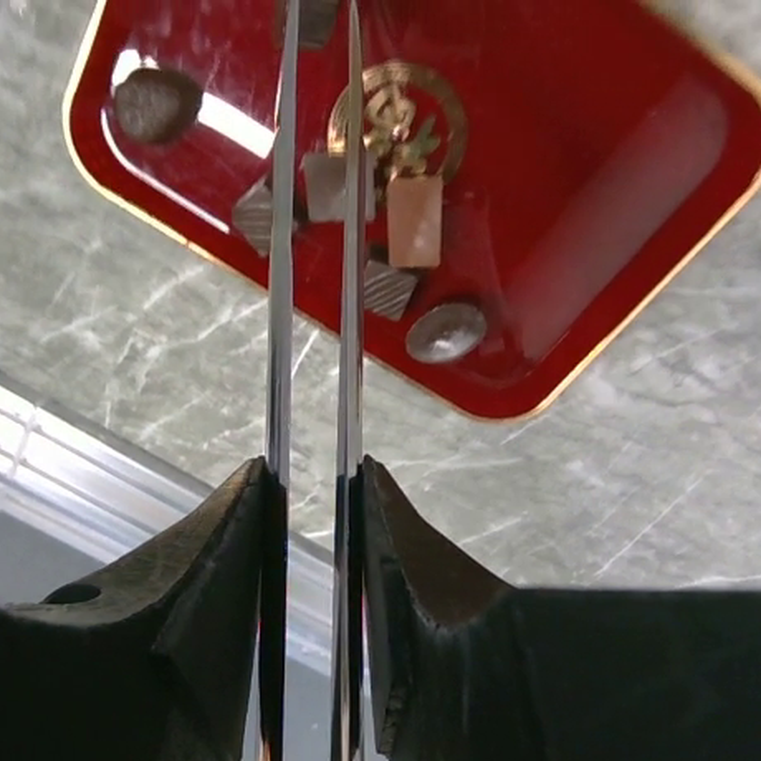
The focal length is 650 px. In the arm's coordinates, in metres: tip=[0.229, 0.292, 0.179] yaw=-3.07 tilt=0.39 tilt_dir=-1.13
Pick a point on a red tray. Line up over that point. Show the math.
Red tray: pixel (616, 139)
Spot straight below the gripper: (378, 267)
Error right in the picture ≈ 0.090 m
Error up in the picture ≈ 0.051 m
Picture right, in the arm's axes = (cos(yaw), sin(yaw)) = (cos(-3.07), sin(-3.07)) = (-0.997, -0.072)
Picture up, in the arm's axes = (-sin(yaw), cos(yaw)) = (0.072, -0.997)
Move = error right · picture right + error up · picture up = 0.090 · (-0.997, -0.072) + 0.051 · (0.072, -0.997) = (-0.086, -0.057) m
Target = tip + move = (0.229, 0.292) + (-0.086, -0.057) = (0.143, 0.235) m
Distance to move = √((-0.086)² + (-0.057)²) = 0.103 m
Lined up to begin with (within 0.02 m)? 0.103 ≥ 0.02, so no
